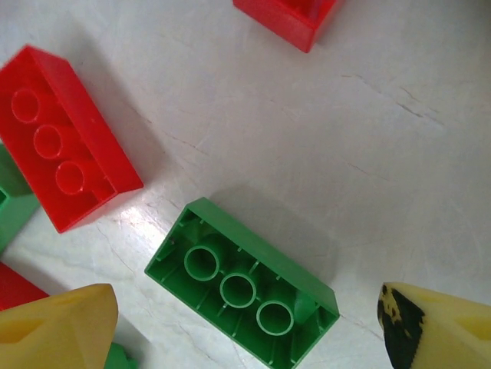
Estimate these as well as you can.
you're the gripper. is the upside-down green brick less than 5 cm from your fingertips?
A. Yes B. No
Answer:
A
